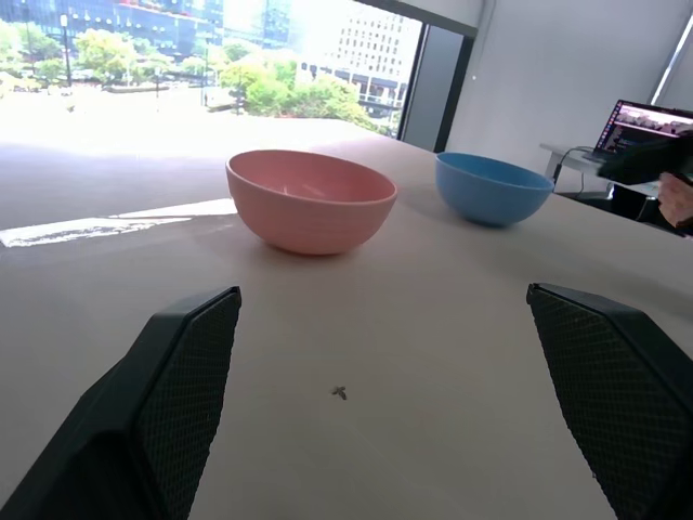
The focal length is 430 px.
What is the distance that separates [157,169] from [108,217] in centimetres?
14.4

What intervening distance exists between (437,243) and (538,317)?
1.038ft

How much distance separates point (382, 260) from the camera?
0.355 m

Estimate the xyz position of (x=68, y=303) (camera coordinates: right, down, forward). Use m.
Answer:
(-0.153, 0.025, 0.232)

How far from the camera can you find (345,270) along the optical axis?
32.7 cm

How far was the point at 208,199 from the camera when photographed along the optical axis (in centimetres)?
41.1

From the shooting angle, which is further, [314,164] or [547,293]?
[314,164]

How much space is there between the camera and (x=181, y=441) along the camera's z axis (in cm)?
6.9

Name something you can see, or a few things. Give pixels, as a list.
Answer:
- open laptop (648, 127)

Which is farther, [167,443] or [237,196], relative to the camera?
[237,196]

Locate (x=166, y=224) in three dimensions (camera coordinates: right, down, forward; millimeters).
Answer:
(-146, -28, 344)

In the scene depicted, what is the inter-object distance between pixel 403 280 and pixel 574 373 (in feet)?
0.797

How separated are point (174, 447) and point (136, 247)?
26.9cm

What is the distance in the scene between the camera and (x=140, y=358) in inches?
2.63

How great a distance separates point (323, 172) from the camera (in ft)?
1.253

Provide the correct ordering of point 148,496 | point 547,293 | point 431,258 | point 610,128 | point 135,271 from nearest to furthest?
point 148,496 < point 547,293 < point 135,271 < point 431,258 < point 610,128

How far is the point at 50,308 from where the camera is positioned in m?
0.226

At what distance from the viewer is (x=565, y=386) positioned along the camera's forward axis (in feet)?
0.286
